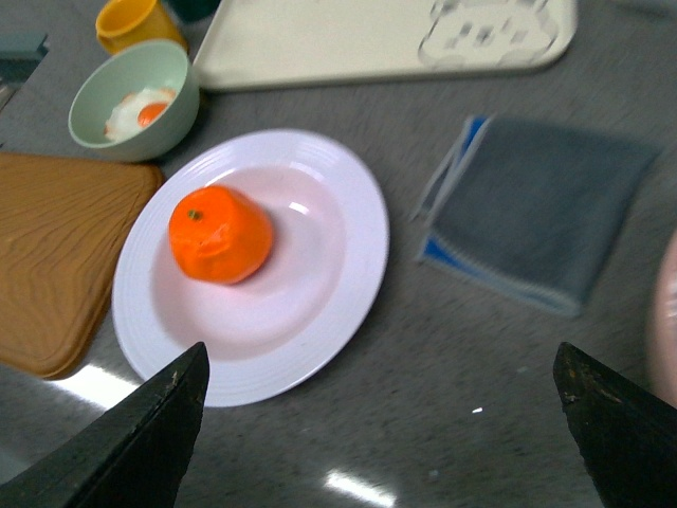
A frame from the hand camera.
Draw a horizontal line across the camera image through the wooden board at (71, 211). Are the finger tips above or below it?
Below
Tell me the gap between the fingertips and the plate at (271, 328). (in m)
Approx. 0.220 m
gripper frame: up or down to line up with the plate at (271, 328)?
Down
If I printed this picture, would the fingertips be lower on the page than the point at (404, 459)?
No
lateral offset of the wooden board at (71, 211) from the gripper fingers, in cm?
27.9 cm left
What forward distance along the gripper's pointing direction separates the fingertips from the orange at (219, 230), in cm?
Approx. 19.1 cm
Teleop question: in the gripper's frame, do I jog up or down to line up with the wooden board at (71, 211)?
Down
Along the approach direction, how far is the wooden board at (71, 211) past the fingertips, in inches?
Approx. 12.3 in
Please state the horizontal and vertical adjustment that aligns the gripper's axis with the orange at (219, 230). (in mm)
93 mm left and 61 mm down
